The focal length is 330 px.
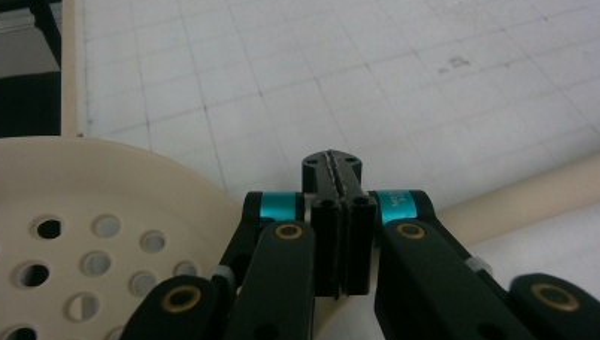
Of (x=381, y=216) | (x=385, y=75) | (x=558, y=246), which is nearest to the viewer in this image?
(x=381, y=216)

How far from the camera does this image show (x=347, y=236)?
7.6 centimetres

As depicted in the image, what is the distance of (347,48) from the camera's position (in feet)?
0.478

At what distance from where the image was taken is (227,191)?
111mm

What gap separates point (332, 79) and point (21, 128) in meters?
0.246

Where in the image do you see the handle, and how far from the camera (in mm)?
(532, 187), 110 mm

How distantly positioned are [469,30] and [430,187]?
0.279 feet

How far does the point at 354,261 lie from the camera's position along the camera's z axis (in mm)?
77

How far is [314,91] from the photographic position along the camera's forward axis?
0.444 ft

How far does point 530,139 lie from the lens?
123 mm

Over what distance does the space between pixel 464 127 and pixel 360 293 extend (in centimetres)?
8.2

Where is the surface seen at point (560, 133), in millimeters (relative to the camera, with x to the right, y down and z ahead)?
(99, -14, 124)

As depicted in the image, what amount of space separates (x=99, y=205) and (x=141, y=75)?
70mm

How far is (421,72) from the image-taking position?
0.454 feet

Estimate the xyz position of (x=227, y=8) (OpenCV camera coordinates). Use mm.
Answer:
(-36, -80, 159)

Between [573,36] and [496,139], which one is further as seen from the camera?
[573,36]

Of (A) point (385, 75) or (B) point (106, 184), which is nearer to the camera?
(B) point (106, 184)

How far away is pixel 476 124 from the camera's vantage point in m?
0.126
